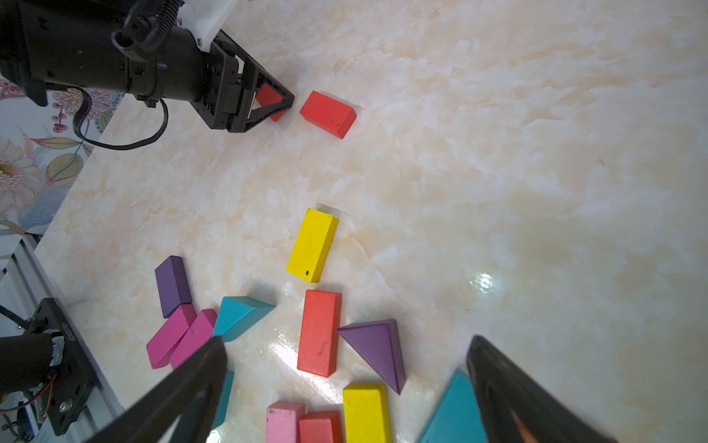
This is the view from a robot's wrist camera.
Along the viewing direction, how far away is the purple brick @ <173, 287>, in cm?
28.4 centimeters
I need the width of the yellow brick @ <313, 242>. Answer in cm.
3.2 centimeters
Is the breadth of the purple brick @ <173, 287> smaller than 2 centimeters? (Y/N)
N
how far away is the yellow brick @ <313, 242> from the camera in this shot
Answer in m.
0.230 meters
